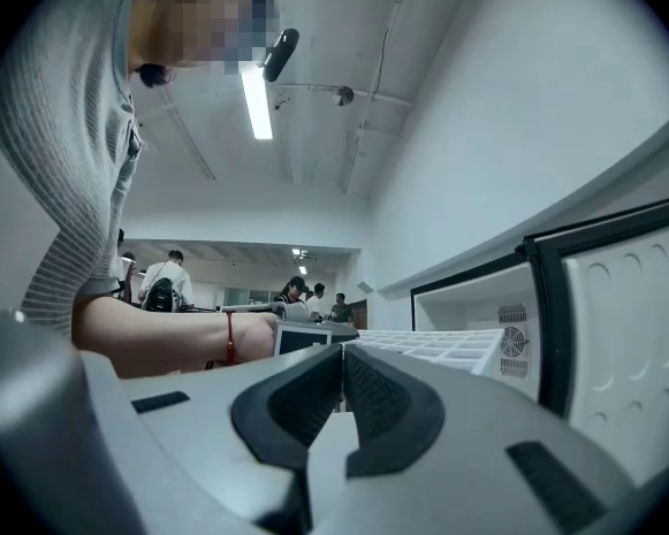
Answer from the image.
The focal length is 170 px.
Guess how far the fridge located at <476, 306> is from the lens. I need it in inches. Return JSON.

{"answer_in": 18.1}

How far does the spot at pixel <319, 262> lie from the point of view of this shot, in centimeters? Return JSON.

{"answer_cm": 444.2}

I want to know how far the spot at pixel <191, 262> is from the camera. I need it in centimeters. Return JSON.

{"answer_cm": 429.1}

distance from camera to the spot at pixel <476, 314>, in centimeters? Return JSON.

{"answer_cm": 45.7}

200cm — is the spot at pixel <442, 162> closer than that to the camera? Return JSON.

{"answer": true}

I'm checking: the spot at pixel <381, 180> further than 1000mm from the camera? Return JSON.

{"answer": true}

